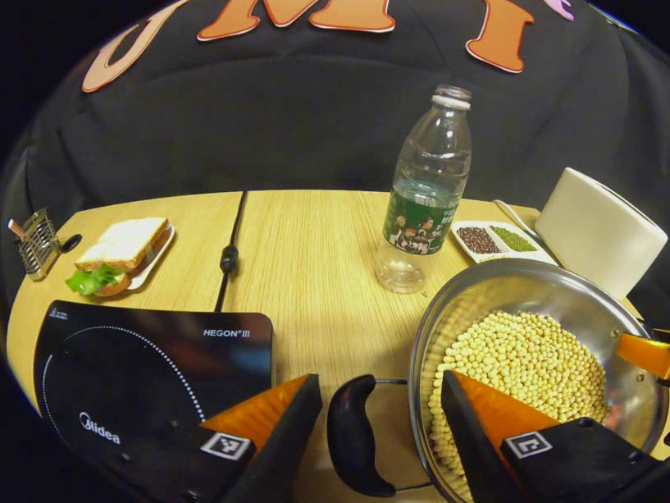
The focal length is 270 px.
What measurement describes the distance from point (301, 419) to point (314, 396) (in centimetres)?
2.6

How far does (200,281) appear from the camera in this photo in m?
0.25

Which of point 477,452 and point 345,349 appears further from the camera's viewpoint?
point 345,349

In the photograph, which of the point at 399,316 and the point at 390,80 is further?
the point at 390,80

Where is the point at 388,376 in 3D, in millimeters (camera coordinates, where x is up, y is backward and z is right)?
(-107, -174, 38)

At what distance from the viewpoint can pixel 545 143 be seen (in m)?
0.45

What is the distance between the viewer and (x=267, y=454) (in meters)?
0.07

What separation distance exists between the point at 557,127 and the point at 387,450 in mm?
782

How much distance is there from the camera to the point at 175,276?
25.0 centimetres

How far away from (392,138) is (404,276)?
14.05 inches

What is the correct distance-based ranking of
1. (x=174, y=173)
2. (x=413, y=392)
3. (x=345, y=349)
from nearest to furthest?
(x=413, y=392) < (x=345, y=349) < (x=174, y=173)

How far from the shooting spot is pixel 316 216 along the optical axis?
368mm

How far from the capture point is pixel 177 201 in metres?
0.40

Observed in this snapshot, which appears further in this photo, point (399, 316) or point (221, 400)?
point (399, 316)

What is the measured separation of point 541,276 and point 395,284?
13.9 cm

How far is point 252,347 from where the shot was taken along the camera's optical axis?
0.14 metres

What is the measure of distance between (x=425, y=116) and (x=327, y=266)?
0.19 m

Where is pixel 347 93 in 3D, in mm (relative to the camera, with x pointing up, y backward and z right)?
(320, -387, 8)

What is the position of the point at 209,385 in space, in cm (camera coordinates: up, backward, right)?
(-8.1, -11.6, -7.3)

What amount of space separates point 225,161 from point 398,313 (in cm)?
43.8

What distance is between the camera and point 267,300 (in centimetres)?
23.3

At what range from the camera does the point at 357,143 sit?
0.46 meters

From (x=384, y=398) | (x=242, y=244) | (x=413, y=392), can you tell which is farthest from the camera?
(x=242, y=244)
